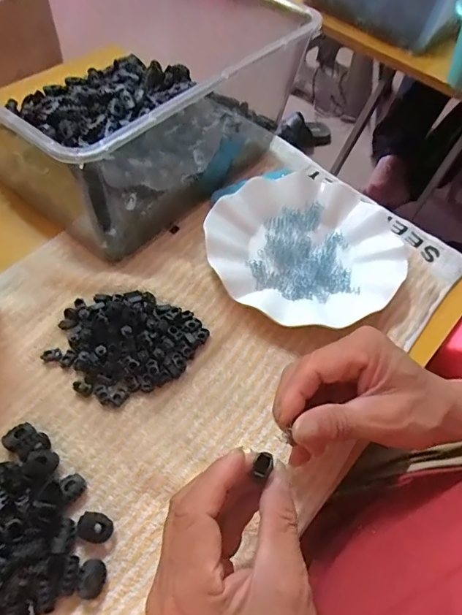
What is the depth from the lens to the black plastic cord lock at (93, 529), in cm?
28.6
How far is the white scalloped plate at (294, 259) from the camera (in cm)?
41.9
